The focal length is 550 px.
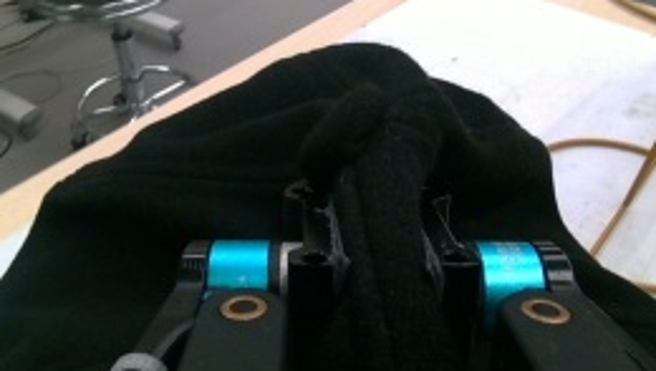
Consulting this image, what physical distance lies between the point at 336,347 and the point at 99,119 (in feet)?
5.047

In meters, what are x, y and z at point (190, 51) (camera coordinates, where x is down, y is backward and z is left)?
(-0.450, -1.838, 0.464)

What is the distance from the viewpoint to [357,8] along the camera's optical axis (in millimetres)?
671

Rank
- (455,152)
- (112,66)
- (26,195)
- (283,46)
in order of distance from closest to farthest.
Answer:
(455,152) < (26,195) < (283,46) < (112,66)

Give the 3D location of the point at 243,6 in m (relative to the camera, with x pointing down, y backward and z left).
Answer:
(-0.684, -2.094, 0.324)

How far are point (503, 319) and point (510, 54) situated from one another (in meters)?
0.564

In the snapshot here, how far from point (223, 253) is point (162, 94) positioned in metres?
1.468

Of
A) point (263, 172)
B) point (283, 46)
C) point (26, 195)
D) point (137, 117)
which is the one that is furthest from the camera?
point (137, 117)

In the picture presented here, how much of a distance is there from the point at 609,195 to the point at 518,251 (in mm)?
392

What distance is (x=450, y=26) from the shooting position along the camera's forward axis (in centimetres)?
63.0

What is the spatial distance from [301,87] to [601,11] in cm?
61.5

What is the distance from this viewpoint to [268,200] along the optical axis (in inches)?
5.55

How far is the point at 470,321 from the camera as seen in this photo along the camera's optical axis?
8.7cm

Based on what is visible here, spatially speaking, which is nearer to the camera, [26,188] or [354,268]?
[354,268]

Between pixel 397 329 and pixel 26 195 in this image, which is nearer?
pixel 397 329

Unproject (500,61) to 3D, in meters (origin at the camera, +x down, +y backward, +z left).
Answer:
(-0.128, -0.576, -0.179)

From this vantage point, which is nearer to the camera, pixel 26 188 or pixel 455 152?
pixel 455 152

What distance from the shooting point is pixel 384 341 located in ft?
0.252

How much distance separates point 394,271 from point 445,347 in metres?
0.013

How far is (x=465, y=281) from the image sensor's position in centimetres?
8.6

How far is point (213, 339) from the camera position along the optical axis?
66 millimetres

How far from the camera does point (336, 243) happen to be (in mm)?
91

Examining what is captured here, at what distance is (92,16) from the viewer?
1.064 metres
